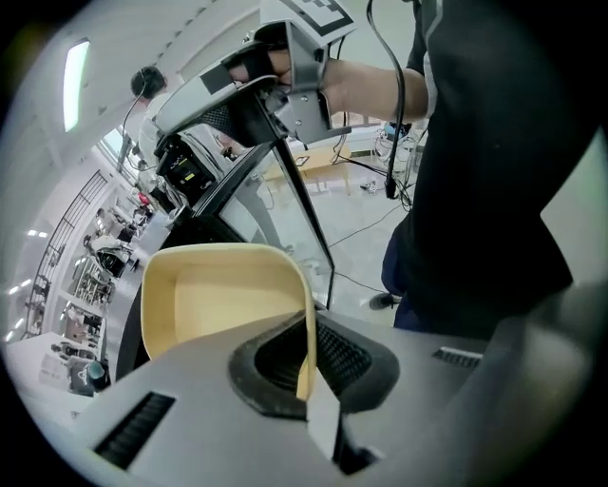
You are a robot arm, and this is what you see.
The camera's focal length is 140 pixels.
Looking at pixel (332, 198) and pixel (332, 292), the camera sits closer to pixel (332, 292).
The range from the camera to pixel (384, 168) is 155 cm.
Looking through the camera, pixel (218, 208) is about 22 cm away.
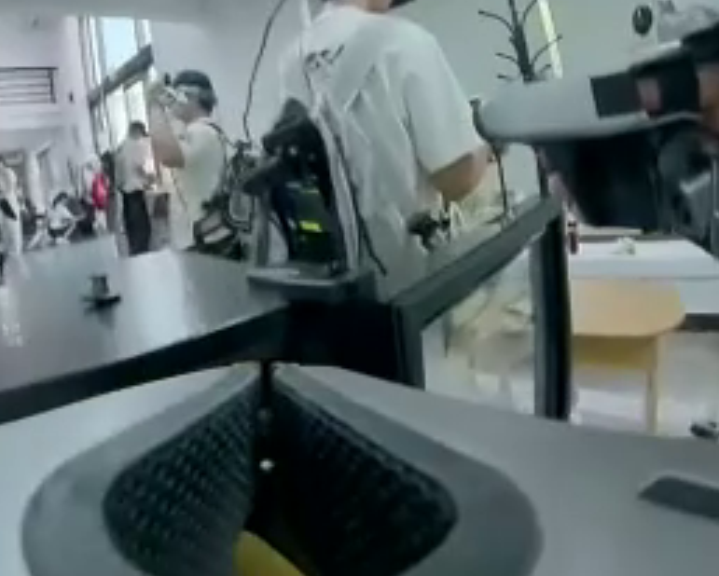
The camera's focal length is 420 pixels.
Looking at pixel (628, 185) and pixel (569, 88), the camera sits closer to pixel (569, 88).
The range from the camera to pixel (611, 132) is 20 cm.
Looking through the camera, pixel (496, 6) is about 210 cm away.
